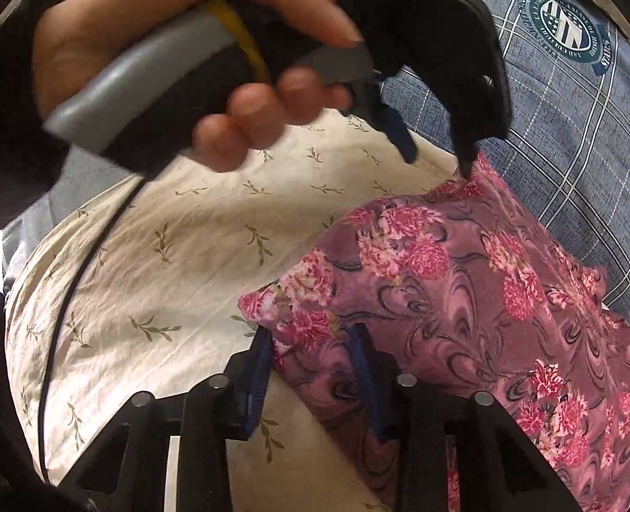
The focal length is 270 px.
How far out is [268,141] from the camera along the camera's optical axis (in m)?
0.09

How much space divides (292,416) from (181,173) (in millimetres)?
187

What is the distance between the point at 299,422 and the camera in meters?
0.10

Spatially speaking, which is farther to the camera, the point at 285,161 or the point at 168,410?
the point at 285,161

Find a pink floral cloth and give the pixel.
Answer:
(478, 294)

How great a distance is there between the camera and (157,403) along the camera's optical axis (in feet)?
0.20

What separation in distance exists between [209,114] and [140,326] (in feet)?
0.34

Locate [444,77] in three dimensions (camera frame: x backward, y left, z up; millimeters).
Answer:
(-74, -48, 67)

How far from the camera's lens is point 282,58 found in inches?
2.81

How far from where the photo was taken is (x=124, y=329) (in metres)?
0.11

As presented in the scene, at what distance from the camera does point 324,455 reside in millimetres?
89

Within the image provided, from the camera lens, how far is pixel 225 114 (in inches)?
3.04

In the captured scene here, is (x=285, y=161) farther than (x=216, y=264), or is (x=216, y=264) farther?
(x=285, y=161)

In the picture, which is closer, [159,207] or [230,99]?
[230,99]

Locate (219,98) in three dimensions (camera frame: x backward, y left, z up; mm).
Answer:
(-73, 31, 53)

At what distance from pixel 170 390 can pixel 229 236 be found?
9.2 centimetres

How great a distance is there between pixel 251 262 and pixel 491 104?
0.452 ft

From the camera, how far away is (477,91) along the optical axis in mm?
70
